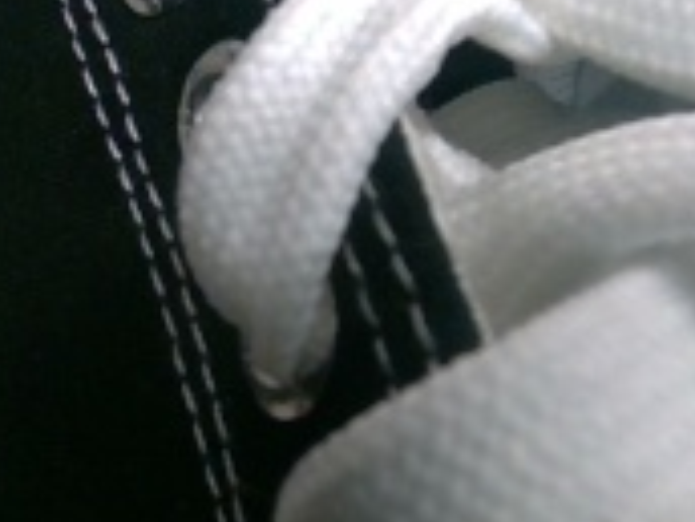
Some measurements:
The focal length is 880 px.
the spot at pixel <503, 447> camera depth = 0.056 m
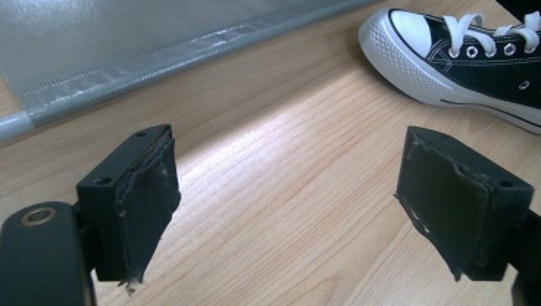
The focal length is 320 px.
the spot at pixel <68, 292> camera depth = 0.050 m
